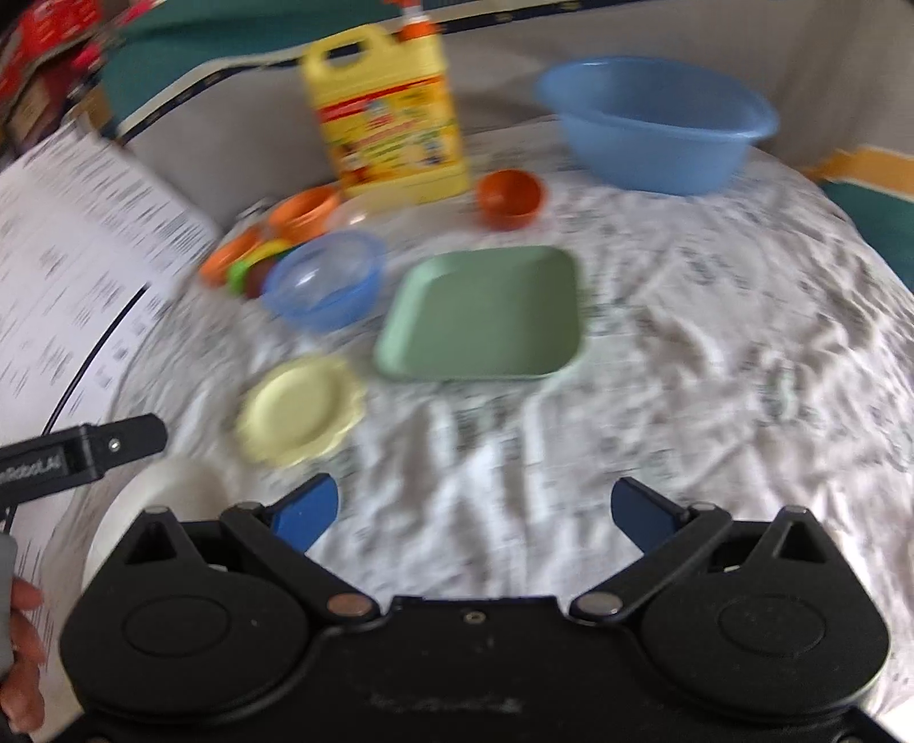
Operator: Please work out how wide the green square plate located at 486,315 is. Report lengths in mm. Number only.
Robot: 150
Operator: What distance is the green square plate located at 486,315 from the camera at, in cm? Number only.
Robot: 31.5
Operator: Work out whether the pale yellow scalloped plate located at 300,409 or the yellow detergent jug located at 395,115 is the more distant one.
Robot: yellow detergent jug
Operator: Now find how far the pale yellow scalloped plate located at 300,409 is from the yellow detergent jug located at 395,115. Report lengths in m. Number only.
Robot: 0.313
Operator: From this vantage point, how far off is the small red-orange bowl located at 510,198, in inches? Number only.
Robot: 15.1
